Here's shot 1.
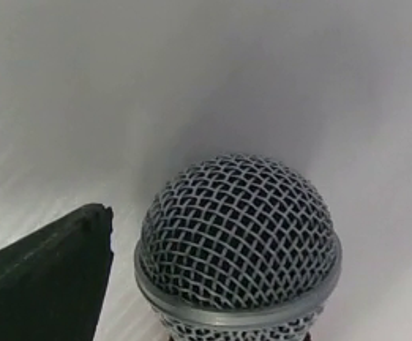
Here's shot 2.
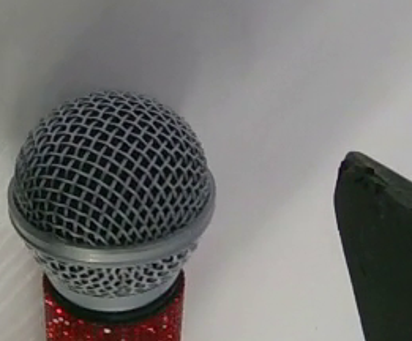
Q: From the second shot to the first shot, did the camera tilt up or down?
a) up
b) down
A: a) up
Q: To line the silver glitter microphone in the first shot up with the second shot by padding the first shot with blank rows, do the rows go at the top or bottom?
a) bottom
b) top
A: a) bottom
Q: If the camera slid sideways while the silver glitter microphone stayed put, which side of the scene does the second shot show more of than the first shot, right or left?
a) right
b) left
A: a) right
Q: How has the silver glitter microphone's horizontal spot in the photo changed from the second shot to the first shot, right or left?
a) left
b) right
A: b) right
